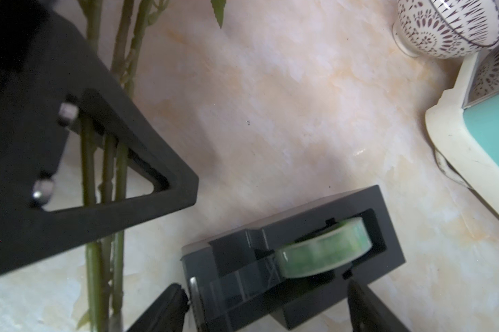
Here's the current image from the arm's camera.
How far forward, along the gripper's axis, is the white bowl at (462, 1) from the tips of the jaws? Close to 253 millimetres.
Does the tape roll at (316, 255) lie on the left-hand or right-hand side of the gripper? The answer is right.
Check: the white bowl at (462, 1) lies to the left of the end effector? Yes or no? No.
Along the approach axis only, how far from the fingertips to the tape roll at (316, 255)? Close to 13 millimetres.
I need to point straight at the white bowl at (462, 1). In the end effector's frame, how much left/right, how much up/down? Move the gripper 223 millimetres to the right and 127 millimetres up.
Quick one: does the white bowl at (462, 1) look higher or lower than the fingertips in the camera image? The white bowl at (462, 1) is higher in the camera image.
